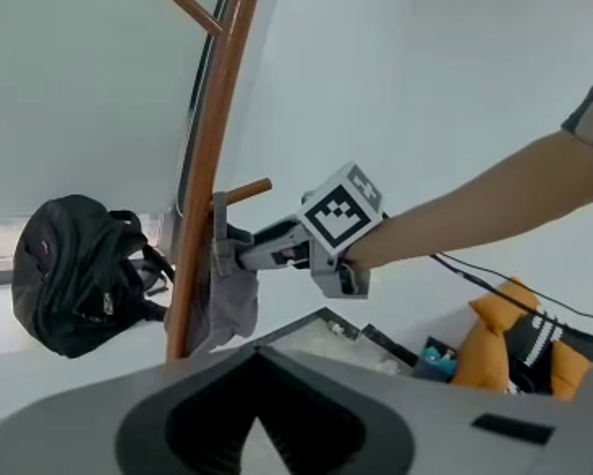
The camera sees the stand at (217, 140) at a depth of 0.27 m.
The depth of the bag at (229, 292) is 0.32 m.
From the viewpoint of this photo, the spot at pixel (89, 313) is 0.37 m away.
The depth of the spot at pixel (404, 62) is 1.22 m.
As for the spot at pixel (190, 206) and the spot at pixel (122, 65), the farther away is the spot at pixel (122, 65).
